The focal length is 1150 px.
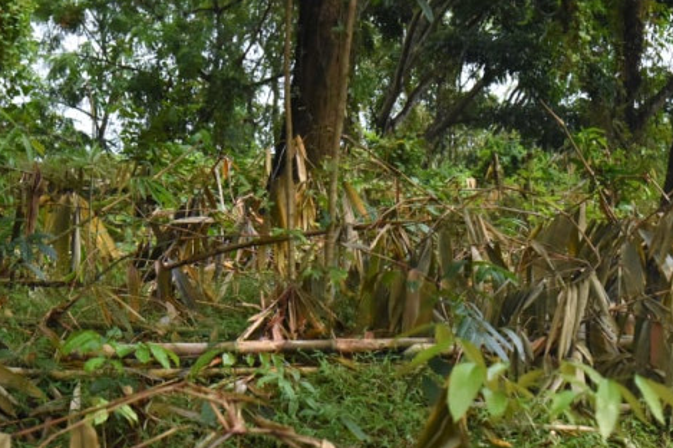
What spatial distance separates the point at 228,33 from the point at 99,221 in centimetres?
1471

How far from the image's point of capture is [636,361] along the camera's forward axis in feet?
12.9

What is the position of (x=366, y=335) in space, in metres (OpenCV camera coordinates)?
(0.10, 0.39, 4.01)

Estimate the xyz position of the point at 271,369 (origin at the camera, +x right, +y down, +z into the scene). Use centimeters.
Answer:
(-20, 45, 358)

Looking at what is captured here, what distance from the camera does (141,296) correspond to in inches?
162

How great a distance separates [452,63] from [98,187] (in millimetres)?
12777

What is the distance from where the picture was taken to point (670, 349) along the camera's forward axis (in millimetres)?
3815

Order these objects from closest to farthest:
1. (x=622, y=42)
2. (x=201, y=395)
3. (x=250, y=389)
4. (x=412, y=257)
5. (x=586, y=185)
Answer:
(x=201, y=395)
(x=250, y=389)
(x=412, y=257)
(x=586, y=185)
(x=622, y=42)

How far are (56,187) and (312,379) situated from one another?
1.68 m

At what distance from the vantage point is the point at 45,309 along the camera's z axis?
4444 mm

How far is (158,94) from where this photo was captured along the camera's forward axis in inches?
711

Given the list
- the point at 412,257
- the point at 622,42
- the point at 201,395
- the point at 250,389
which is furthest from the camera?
the point at 622,42

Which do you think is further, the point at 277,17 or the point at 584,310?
the point at 277,17

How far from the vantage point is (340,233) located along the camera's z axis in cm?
415

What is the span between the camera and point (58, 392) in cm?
360

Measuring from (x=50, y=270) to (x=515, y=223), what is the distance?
2008 millimetres

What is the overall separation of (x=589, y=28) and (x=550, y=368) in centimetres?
1228

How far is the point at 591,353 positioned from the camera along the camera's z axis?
4.06 m

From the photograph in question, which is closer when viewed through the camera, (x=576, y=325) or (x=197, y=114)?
(x=576, y=325)

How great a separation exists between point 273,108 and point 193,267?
47.9 ft

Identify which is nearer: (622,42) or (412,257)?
(412,257)

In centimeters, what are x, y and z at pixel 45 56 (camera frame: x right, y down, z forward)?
(-598, -344, 2366)

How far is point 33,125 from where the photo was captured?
837 centimetres
